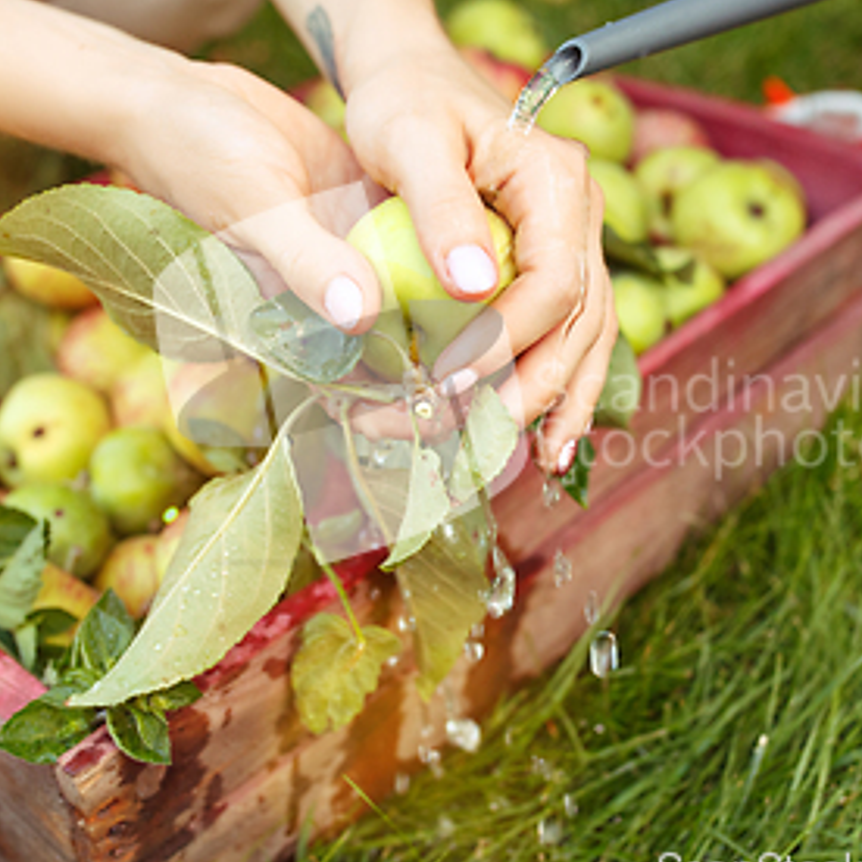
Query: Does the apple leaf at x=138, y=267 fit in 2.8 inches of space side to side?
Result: yes
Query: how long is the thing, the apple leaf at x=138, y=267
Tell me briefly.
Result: Somewhere around 3.9 inches.
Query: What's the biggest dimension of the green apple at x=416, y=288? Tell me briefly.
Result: Probably 2.6 inches.
